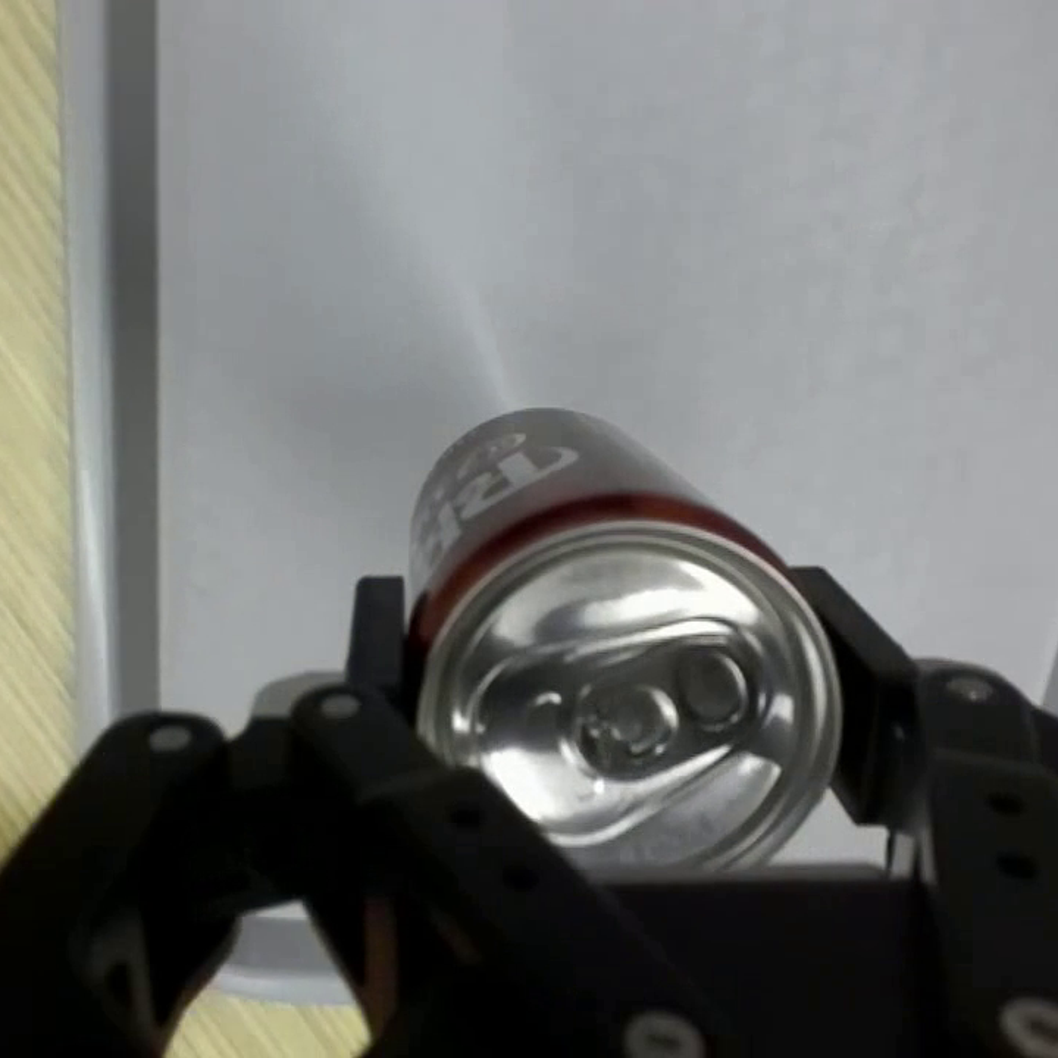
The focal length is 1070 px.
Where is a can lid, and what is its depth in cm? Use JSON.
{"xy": [629, 673], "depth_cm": 14.0}
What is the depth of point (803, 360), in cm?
29.0
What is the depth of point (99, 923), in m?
0.089
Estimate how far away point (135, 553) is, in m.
0.300
